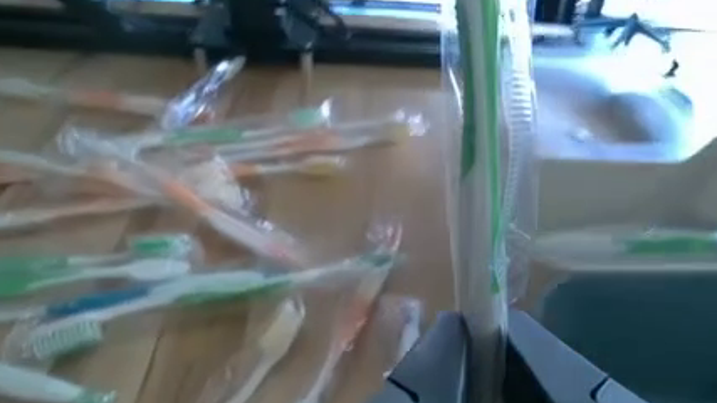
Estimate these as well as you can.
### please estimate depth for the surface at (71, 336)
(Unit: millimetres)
281 mm

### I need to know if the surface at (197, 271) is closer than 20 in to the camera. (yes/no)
yes

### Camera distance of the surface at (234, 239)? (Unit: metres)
0.347 m

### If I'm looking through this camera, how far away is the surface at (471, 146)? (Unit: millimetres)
88 mm

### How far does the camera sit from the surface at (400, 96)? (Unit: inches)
21.5 in

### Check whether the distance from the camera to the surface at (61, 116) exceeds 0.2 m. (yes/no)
yes

